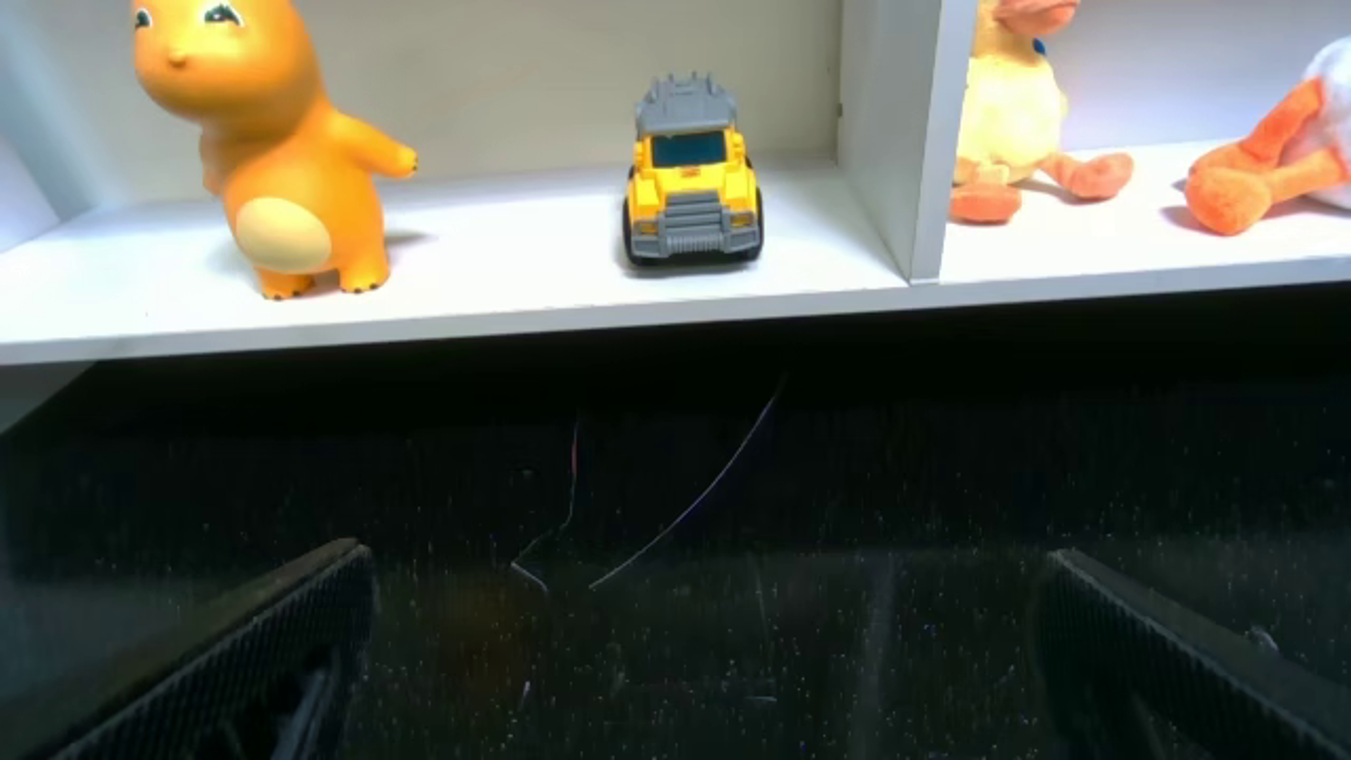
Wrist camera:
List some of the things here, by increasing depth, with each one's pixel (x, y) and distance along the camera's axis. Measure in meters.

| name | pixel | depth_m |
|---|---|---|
| yellow toy truck | [693, 188] | 0.284 |
| orange dinosaur figurine | [1303, 146] | 0.284 |
| orange dinosaur figurine | [292, 172] | 0.288 |
| yellow plush duck | [1014, 110] | 0.318 |

